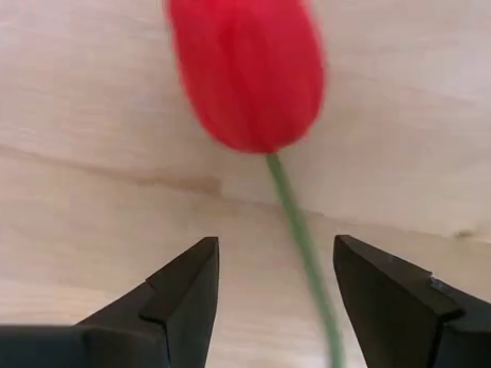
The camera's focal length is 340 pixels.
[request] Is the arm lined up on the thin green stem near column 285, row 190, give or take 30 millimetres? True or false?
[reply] True
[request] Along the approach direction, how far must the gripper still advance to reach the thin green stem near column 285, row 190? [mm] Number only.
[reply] 17
